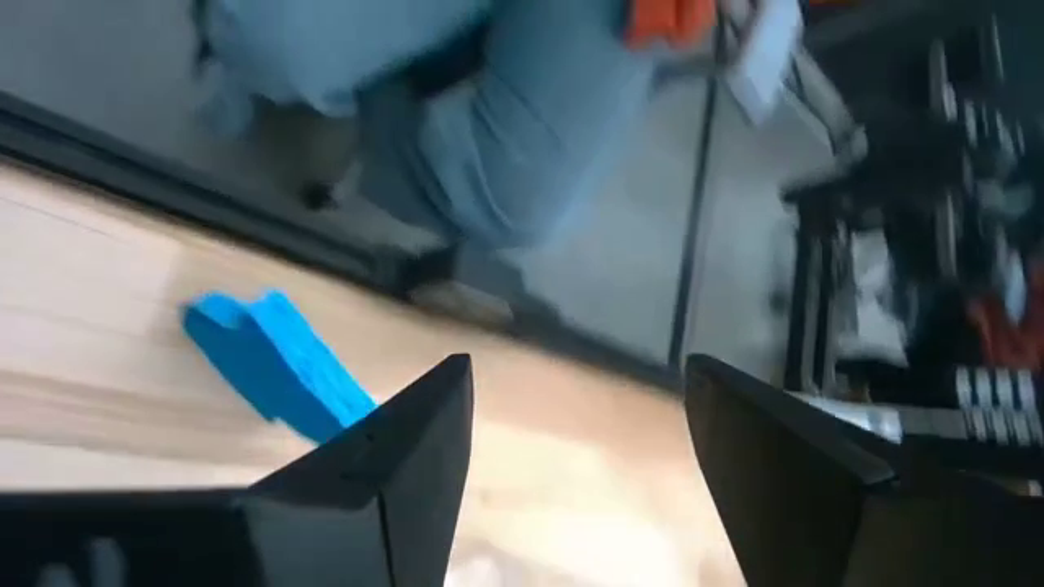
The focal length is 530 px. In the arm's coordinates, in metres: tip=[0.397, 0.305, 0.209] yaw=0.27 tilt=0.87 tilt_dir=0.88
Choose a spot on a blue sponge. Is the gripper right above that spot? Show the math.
Blue sponge: pixel (258, 343)
Spot straight below the gripper: (356, 366)
Error right in the image ≈ -0.026 m
Error up in the image ≈ 0.007 m
Image right, in the arm's axes = (cos(yaw), sin(yaw)) = (cos(0.27), sin(0.27)) = (0.964, 0.267)
Image up, in the arm's axes = (-sin(yaw), cos(yaw)) = (-0.267, 0.964)
Move = error right × image right + error up × image up = -0.026 × (0.964, 0.267) + 0.007 × (-0.267, 0.964) = (-0.027, 0.000) m
New position = tip + move = (0.397, 0.305) + (-0.027, 0.000) = (0.370, 0.305) m
Distance to move = √((-0.027)² + 0.000²) = 0.027 m
Lined up (within 0.02 m)? 0.027 ≥ 0.02, so no
